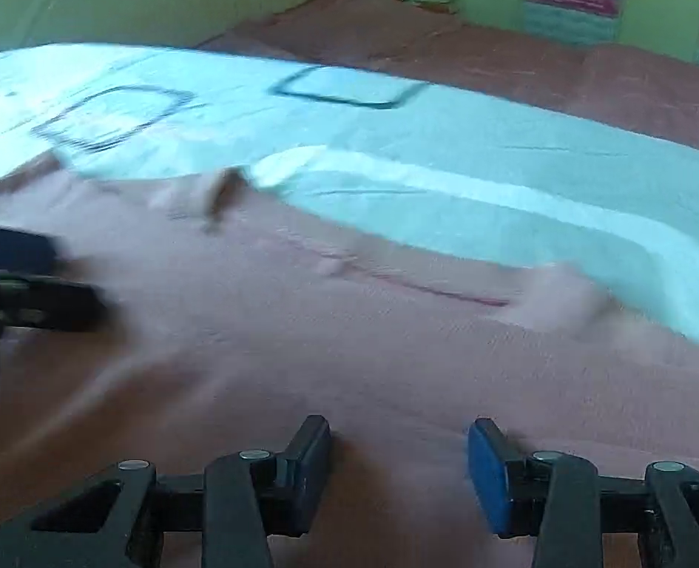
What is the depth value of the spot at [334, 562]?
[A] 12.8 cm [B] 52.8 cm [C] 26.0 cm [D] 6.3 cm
[A]

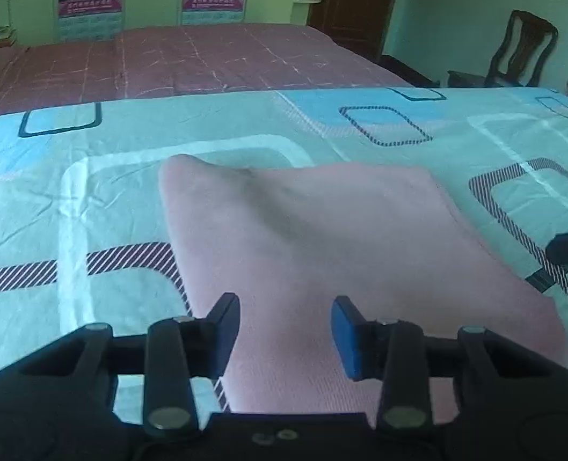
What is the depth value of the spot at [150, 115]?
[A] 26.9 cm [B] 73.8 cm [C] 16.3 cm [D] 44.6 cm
[D]

